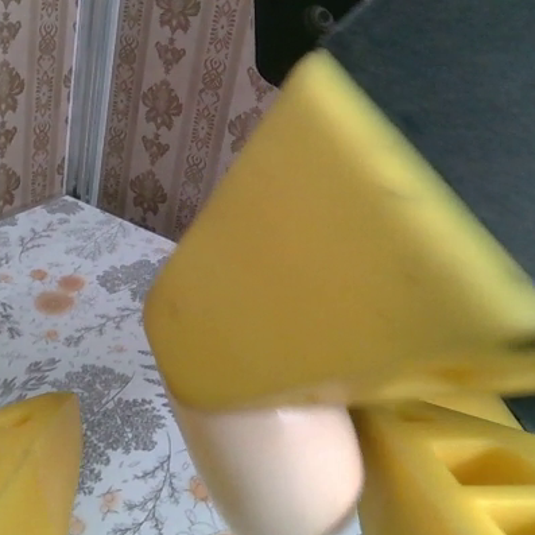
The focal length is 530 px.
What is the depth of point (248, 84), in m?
0.670
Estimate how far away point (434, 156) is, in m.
0.049
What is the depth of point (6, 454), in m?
0.068
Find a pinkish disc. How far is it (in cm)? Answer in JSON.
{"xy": [286, 479], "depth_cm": 6.5}
